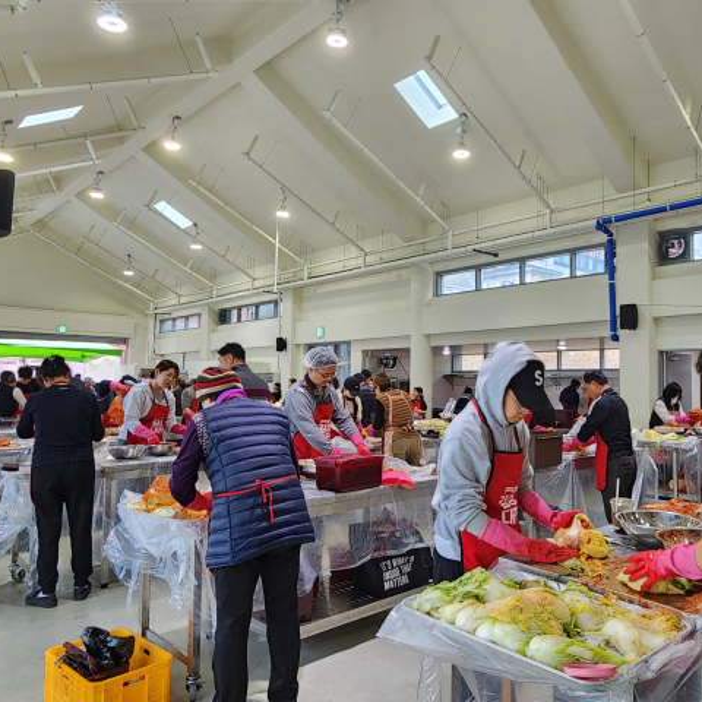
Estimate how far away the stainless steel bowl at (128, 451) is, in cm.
497.7
